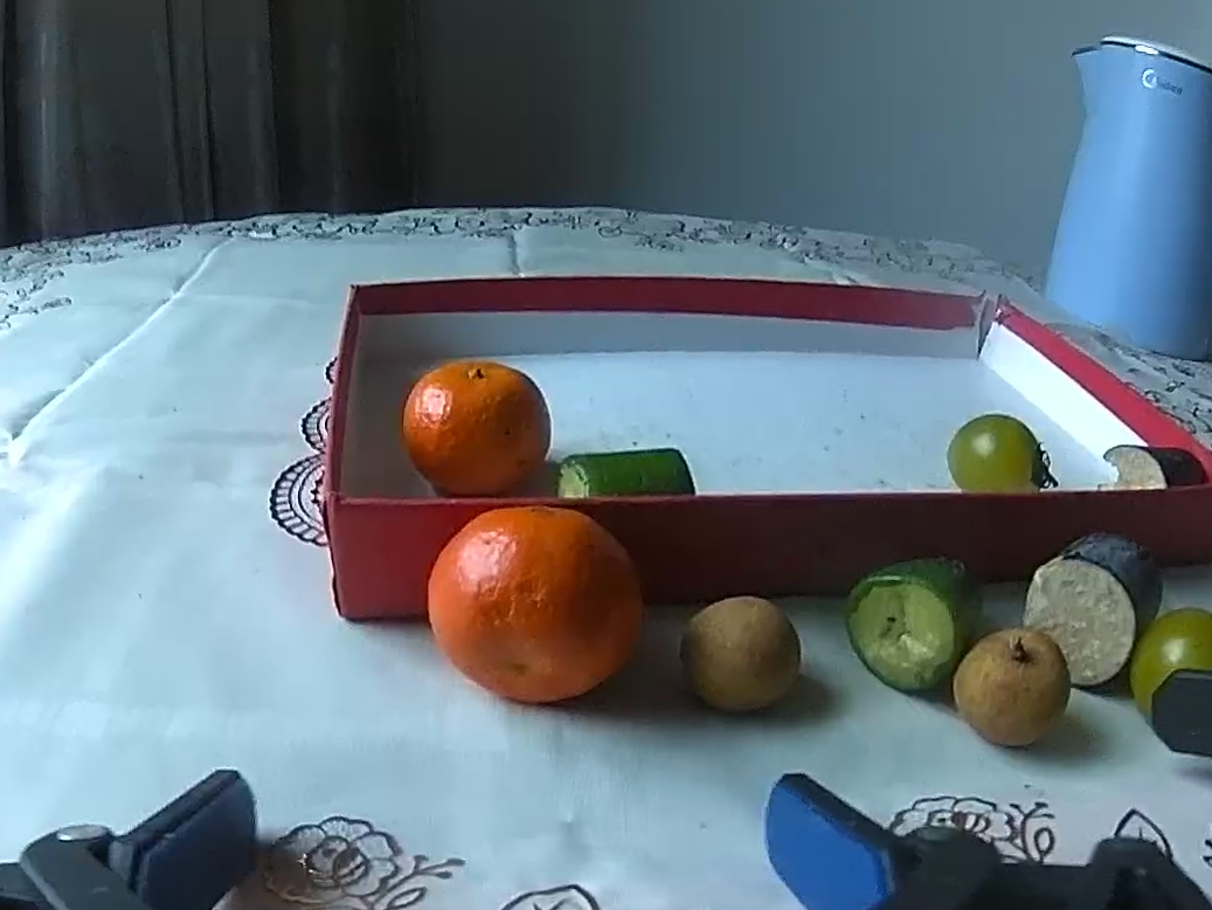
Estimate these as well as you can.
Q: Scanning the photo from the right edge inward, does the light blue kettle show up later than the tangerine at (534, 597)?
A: No.
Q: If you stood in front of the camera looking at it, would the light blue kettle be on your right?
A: No.
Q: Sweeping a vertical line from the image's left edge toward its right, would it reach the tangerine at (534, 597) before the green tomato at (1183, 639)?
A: Yes.
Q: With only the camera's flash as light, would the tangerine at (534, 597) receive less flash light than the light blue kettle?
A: No.
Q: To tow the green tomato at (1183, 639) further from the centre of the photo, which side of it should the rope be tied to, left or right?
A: Right.
